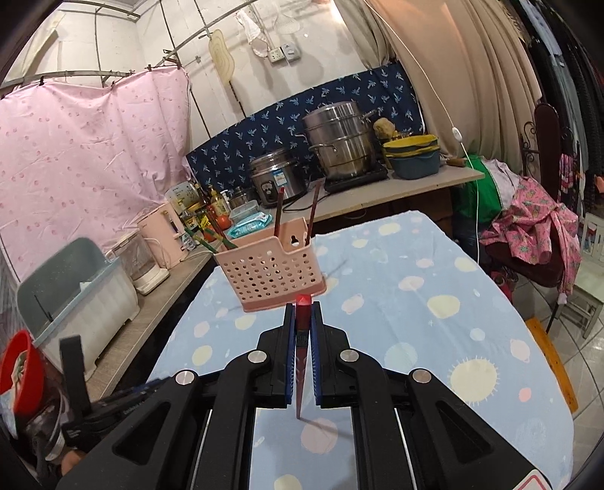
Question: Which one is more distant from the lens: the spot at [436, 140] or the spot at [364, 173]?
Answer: spot at [364, 173]

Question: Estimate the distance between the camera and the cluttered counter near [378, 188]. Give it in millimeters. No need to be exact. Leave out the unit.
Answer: 848

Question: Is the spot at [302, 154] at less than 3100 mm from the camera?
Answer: Yes.

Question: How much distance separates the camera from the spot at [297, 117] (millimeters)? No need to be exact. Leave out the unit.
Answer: 1138

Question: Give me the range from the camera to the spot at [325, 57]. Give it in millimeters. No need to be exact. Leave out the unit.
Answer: 1024

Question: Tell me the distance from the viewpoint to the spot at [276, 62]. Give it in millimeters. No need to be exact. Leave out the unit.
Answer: 1063

